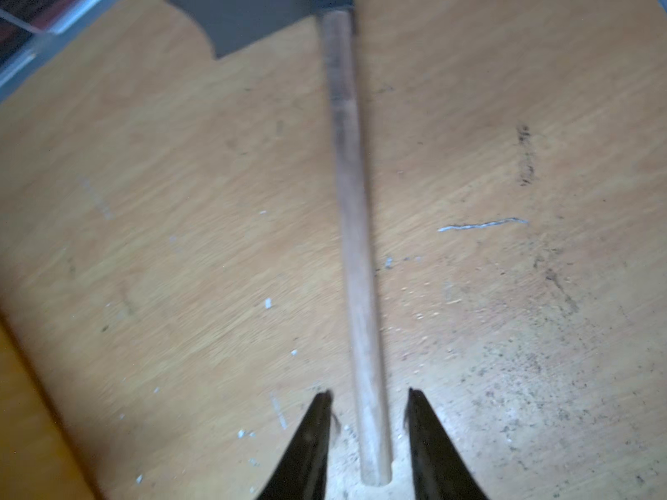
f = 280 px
depth at pixel (366, 450): 8.5 inches
sensor-to-pixel (661, 338) distance: 6.8 inches
far object pixel (316, 69) vs pixel (34, 140): Pixel (34, 140)
